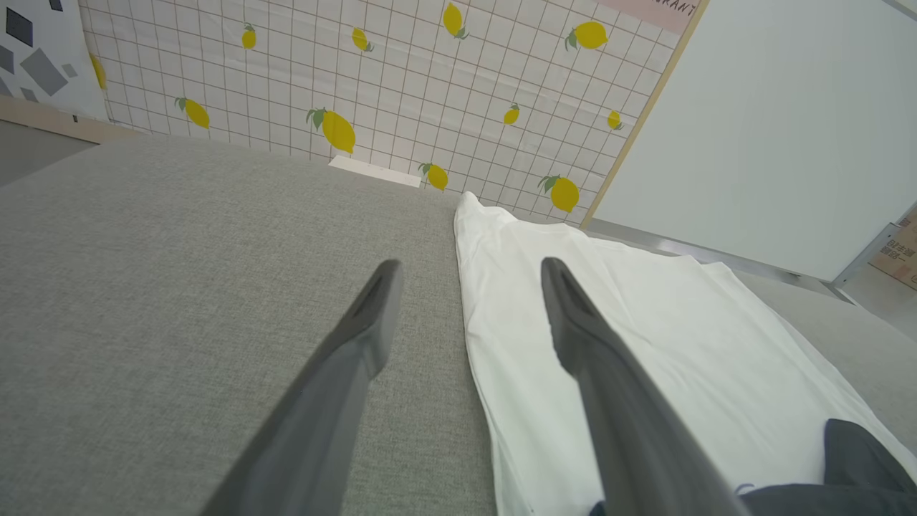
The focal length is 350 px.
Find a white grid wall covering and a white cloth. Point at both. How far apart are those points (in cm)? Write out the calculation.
White grid wall covering: at (425, 92), depth ~ 75.4 cm
White cloth: at (746, 380), depth ~ 25.8 cm
Gap across the image ~ 51.8 cm
Depth gap = 75.4 - 25.8 = 49.6 cm
Distance = sqrt(gap across the image**2 + depth gap**2) = sqrt(51.8**2 + 49.6**2) = 71.7 cm
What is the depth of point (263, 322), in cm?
19.8
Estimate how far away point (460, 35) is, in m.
0.69
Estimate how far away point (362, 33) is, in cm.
69.4
